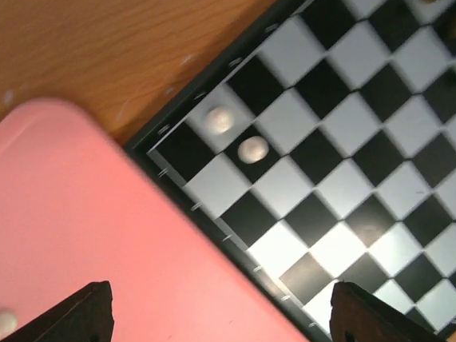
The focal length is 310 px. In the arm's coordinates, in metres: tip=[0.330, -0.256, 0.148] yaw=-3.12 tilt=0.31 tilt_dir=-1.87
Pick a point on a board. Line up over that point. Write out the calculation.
Board: at (354, 86)
Where the gripper would land: (204, 215)
Error right in the image ≈ 0.102 m
Error up in the image ≈ 0.087 m
Image right, in the arm's axes = (cos(yaw), sin(yaw)) = (cos(-3.12), sin(-3.12)) = (-1.000, -0.022)
Image up, in the arm's axes = (-sin(yaw), cos(yaw)) = (0.022, -1.000)
Move = error right × image right + error up × image up = 0.102 × (-1.000, -0.022) + 0.087 × (0.022, -1.000) = (-0.100, -0.089) m
Goal = tip + move = (0.330, -0.256) + (-0.100, -0.089) = (0.230, -0.345) m
Distance to move = √((-0.100)² + (-0.089)²) = 0.134 m
Lined up before moving (within 0.02 m)? 0.134 ≥ 0.02, so no
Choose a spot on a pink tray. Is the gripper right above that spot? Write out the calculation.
Pink tray: at (65, 215)
Where the gripper would land: (204, 215)
Error right in the image ≈ -0.097 m
Error up in the image ≈ -0.002 m
Image right, in the arm's axes = (cos(yaw), sin(yaw)) = (cos(-3.12), sin(-3.12)) = (-1.000, -0.022)
Image up, in the arm's axes = (-sin(yaw), cos(yaw)) = (0.022, -1.000)
Move = error right × image right + error up × image up = -0.097 × (-1.000, -0.022) + (-0.002) × (0.022, -1.000) = (0.097, 0.004) m
Goal = tip + move = (0.330, -0.256) + (0.097, 0.004) = (0.427, -0.252) m
Distance to move = √(0.097² + 0.004²) = 0.097 m
Lined up (within 0.02 m)? 0.097 ≥ 0.02, so no
